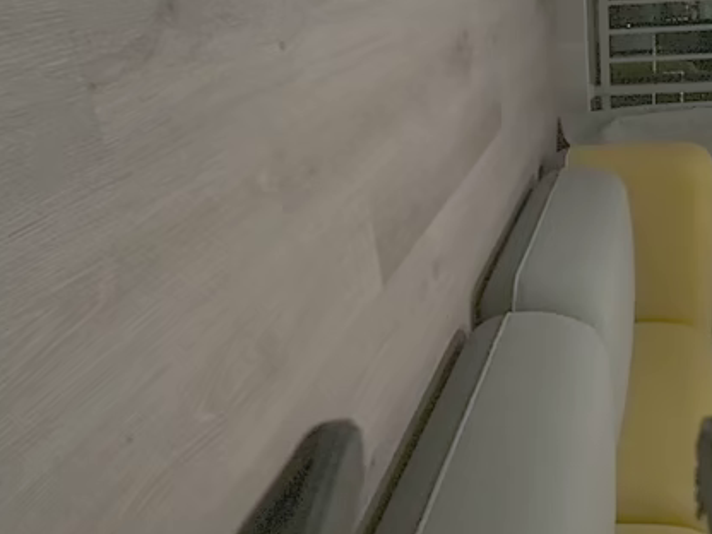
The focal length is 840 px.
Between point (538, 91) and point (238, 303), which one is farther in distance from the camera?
point (538, 91)

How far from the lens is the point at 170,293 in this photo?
2.908 ft

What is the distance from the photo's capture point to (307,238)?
3.904ft

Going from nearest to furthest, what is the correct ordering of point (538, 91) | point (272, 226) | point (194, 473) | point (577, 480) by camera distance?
point (194, 473) < point (272, 226) < point (577, 480) < point (538, 91)

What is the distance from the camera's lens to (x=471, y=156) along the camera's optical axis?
209.1 centimetres

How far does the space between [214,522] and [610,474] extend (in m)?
1.010

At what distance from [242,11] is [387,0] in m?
0.561

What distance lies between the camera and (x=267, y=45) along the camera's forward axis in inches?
43.60

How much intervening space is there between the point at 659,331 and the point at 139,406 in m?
2.508

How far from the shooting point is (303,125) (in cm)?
119.4

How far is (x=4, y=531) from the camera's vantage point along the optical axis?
2.212ft

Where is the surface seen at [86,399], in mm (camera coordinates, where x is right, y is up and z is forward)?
(-223, -114, 766)

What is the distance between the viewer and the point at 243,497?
0.977 m

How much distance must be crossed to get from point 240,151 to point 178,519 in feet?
1.369

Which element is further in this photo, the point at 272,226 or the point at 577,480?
the point at 577,480

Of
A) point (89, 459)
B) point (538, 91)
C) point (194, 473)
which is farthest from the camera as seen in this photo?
point (538, 91)

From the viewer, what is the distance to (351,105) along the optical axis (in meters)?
1.369

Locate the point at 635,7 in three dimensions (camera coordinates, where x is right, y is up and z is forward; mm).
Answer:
(1275, 1210, 3785)

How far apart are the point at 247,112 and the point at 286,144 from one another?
102mm

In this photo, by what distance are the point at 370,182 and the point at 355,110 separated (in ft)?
0.394

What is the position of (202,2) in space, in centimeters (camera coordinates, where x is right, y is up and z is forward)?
(-15.5, 27.8, 96.7)

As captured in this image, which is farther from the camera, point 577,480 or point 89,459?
point 577,480

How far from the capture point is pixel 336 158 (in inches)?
50.92
